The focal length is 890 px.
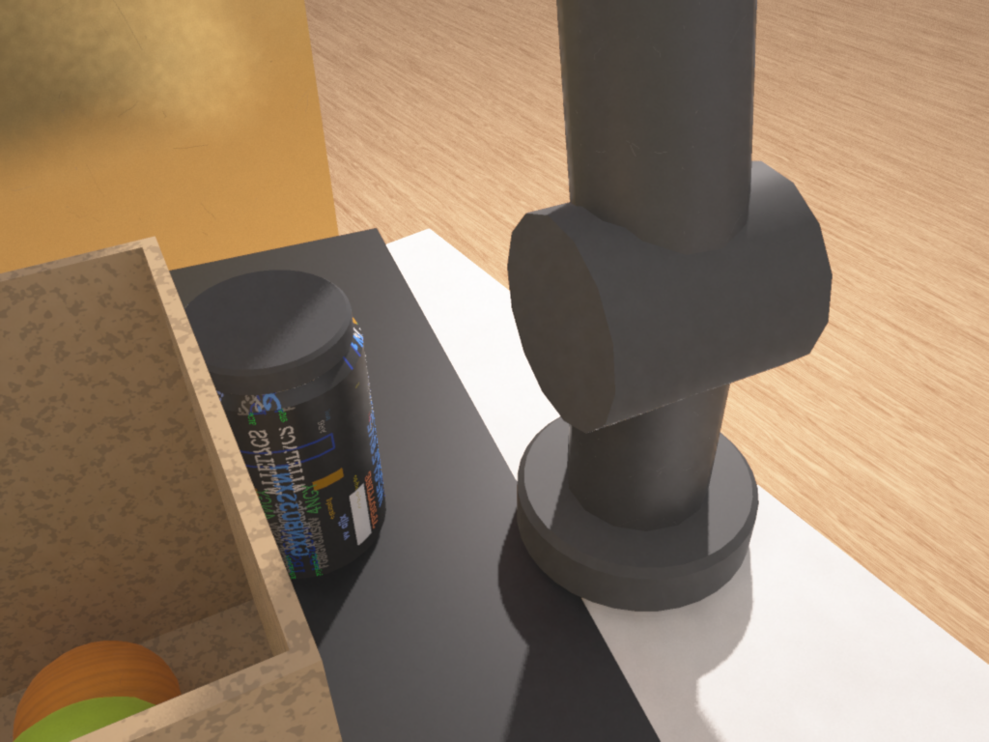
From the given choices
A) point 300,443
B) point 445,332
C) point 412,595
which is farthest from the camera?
point 445,332

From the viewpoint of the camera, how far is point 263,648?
0.444m

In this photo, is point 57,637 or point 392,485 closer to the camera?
point 57,637

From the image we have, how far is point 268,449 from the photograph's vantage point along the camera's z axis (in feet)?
1.345

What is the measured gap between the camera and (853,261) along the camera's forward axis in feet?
7.241

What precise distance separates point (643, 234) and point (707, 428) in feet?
0.376

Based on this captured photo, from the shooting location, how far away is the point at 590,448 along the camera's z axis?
43.8 cm

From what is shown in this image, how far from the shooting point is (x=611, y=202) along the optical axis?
1.169 feet

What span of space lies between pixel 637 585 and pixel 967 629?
121.0 centimetres

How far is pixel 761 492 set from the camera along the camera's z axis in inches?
20.61

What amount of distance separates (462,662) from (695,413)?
0.554ft

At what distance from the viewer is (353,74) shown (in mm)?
3173

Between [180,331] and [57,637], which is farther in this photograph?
[57,637]

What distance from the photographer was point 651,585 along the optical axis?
17.40 inches

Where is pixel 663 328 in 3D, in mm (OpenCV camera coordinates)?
(67, -17, 352)

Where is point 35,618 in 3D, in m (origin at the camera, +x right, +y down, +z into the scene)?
(-0.211, 0.114, 0.407)

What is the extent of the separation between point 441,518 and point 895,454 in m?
1.430

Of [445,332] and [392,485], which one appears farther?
[445,332]

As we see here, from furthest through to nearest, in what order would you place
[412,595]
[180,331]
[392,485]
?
[392,485] > [412,595] > [180,331]

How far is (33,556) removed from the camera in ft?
1.265

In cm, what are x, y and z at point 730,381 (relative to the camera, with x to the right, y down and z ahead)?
(10.5, 0.5, 39.4)

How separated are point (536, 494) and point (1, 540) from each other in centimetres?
25.3

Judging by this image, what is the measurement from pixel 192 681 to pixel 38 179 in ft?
1.698
